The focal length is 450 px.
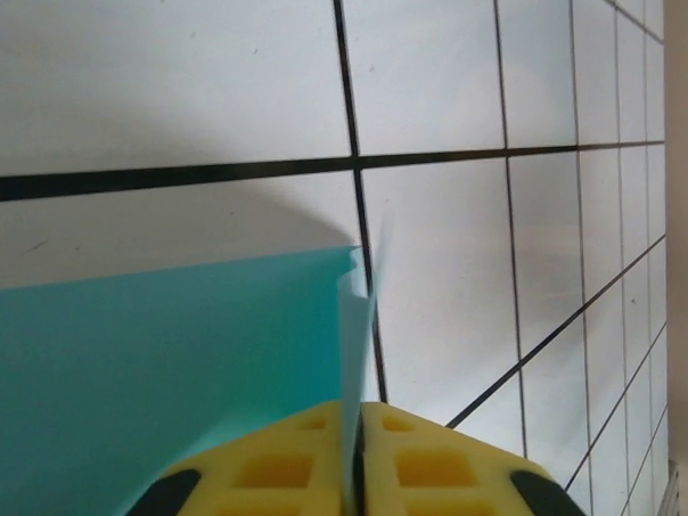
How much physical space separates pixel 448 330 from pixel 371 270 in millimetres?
50

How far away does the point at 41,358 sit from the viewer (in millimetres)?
75

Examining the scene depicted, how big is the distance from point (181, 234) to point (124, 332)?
0.022m

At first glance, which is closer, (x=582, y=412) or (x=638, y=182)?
(x=582, y=412)

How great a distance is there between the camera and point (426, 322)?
6.16 inches

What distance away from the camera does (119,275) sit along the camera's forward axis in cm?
8.4

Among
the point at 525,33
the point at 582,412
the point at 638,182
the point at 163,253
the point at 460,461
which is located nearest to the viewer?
the point at 460,461

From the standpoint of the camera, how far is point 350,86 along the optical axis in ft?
0.416

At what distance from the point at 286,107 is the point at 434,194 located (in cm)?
6.8

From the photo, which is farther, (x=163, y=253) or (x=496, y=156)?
(x=496, y=156)

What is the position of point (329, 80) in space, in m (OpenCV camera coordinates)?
(-0.004, -0.048, 0.121)

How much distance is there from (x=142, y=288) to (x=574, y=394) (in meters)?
0.273

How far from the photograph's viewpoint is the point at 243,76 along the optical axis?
0.102 meters

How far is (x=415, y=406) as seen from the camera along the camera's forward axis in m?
0.153

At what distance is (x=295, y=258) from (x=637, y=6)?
1.384 feet

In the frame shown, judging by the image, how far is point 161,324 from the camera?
90mm

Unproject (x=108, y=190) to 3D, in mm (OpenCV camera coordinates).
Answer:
(-43, -12, 82)

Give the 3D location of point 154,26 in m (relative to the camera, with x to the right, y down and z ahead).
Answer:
(-0.037, -0.045, 0.087)

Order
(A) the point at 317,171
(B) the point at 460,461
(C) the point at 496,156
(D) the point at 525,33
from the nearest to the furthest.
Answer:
(B) the point at 460,461 → (A) the point at 317,171 → (C) the point at 496,156 → (D) the point at 525,33

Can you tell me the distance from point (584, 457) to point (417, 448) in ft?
0.939

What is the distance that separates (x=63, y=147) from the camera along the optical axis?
7.7cm

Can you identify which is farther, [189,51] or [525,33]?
[525,33]

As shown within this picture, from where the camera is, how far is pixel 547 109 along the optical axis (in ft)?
0.764
